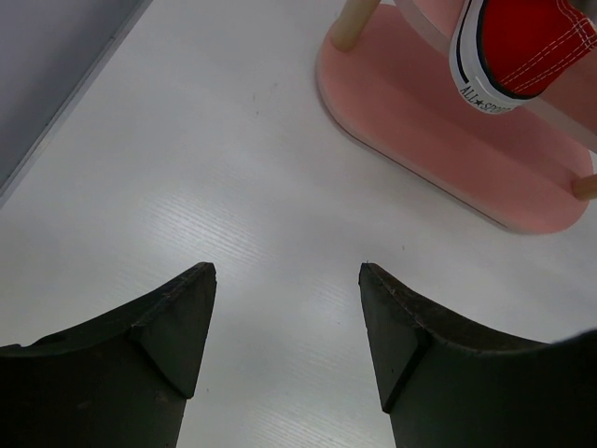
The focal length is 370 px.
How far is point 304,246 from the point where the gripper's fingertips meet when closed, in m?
0.26

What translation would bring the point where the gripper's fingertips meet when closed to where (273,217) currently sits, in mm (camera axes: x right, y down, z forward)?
(-24, -29, 253)

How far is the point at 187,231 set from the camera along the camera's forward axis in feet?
1.25

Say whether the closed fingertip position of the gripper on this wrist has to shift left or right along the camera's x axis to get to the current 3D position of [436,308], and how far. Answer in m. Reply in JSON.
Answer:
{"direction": "right", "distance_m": 0.041}

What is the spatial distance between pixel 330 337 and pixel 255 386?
9.4cm

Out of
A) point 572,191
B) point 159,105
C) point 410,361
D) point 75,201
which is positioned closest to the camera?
point 410,361

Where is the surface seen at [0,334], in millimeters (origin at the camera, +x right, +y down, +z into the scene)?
(-275, 96, 331)

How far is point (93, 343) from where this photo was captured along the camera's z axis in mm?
69

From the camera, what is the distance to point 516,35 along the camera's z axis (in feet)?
0.66

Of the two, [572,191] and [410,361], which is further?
[572,191]

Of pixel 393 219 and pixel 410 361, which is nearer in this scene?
pixel 410 361

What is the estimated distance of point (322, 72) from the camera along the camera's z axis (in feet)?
1.36

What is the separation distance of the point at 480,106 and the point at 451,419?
0.753 feet

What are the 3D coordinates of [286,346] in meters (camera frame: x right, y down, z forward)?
(-0.015, 0.124, 0.386)

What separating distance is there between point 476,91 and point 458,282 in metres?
0.27

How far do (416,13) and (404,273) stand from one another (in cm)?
27.1

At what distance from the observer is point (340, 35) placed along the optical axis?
1.306ft

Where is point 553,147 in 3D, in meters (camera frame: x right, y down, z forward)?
(0.327, -0.105, 0.468)

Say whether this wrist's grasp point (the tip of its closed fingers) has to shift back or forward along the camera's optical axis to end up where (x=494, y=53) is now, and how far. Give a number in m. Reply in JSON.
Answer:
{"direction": "forward", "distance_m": 0.062}

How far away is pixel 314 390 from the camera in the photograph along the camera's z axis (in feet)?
1.27

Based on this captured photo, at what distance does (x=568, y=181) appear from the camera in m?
0.47

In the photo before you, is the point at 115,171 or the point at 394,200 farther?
the point at 394,200

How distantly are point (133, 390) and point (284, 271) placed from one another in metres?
0.32

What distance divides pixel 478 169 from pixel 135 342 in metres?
0.45

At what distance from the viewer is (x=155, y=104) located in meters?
0.39

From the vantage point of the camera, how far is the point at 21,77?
1.121 feet

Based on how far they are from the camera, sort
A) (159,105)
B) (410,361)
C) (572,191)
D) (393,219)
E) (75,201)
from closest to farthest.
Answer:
(410,361) → (75,201) → (159,105) → (393,219) → (572,191)
